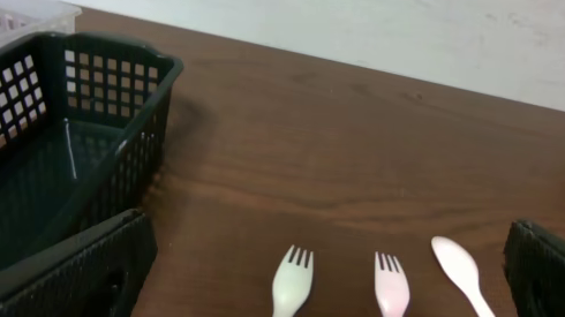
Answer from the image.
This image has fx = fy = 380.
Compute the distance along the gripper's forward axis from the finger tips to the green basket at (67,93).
The green basket at (67,93) is 24.1 cm ahead.

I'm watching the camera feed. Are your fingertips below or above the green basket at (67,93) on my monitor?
The fingertips appear below the green basket at (67,93) in the picture.

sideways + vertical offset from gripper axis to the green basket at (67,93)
The gripper should go 23.9 cm left and 5.8 cm down.

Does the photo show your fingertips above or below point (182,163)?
In the photo, the fingertips are below point (182,163).

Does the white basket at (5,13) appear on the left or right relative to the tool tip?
Left, judging by the image.

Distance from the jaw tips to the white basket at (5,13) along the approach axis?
Around 29.0 cm to go.

